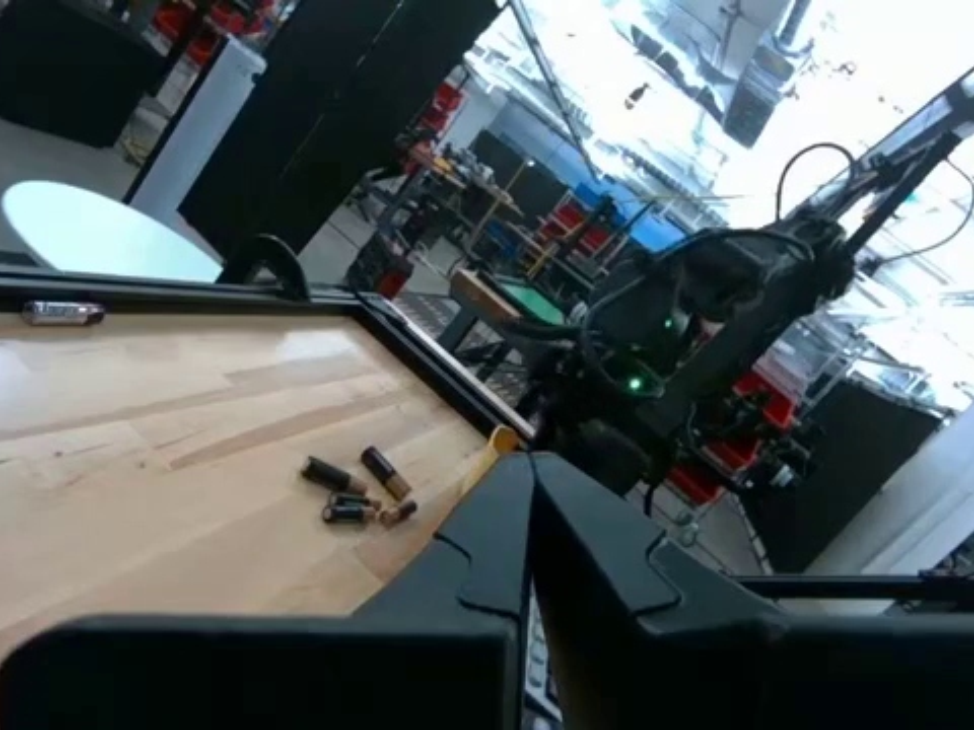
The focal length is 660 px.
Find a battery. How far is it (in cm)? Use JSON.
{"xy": [45, 313], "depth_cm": 39.5}
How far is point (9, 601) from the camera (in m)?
0.25
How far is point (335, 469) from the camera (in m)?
0.47
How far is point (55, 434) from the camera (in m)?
0.34
